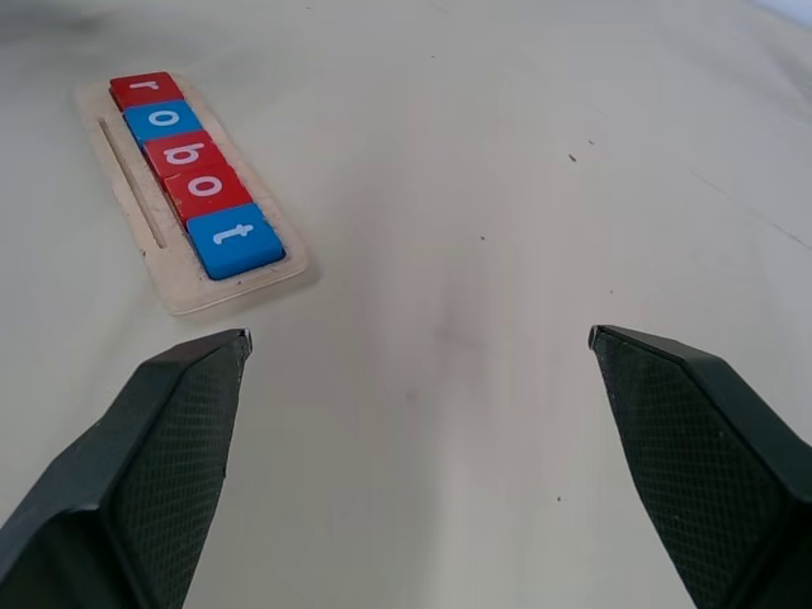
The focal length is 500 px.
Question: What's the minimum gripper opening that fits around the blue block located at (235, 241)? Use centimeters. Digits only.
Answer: 3.1

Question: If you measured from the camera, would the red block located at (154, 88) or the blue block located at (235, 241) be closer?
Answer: blue block

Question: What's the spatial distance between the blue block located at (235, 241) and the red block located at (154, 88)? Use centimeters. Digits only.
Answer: 11.8

